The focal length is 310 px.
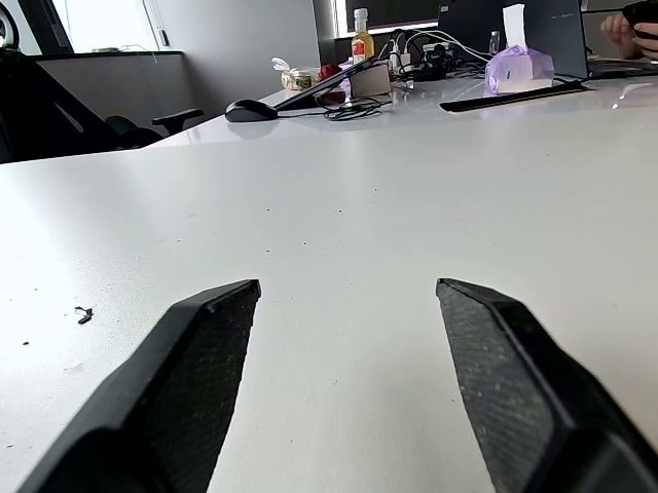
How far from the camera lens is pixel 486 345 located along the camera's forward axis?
68mm

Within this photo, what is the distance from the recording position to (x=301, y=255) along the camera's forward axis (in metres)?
0.20

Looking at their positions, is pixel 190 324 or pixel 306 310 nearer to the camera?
pixel 190 324

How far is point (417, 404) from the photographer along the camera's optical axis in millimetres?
106

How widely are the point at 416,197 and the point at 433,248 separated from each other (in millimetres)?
75

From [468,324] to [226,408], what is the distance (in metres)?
0.06

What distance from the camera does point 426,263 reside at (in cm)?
17.4

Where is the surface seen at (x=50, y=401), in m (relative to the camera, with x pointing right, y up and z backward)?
(-0.115, -0.054, -0.123)

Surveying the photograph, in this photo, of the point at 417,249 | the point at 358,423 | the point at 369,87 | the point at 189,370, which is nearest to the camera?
the point at 189,370

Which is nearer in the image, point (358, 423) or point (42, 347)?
point (358, 423)

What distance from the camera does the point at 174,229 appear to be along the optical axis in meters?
0.24

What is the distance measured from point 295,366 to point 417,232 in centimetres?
12.1

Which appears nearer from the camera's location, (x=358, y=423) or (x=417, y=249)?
(x=358, y=423)

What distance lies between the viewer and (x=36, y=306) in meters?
0.18

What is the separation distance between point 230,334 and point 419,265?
0.388ft

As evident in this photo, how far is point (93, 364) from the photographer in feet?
0.45

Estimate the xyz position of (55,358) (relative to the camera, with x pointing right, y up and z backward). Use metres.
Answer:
(-0.130, -0.042, -0.142)

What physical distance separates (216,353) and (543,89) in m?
0.67

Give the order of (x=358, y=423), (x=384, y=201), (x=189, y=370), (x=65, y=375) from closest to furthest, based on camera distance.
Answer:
(x=189, y=370)
(x=358, y=423)
(x=65, y=375)
(x=384, y=201)

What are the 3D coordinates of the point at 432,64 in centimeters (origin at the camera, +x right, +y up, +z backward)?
(31.7, 68.6, -105.8)

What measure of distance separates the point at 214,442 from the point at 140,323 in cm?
11.3

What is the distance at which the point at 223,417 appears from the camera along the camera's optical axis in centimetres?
7.7

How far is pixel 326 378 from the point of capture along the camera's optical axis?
11.9 cm
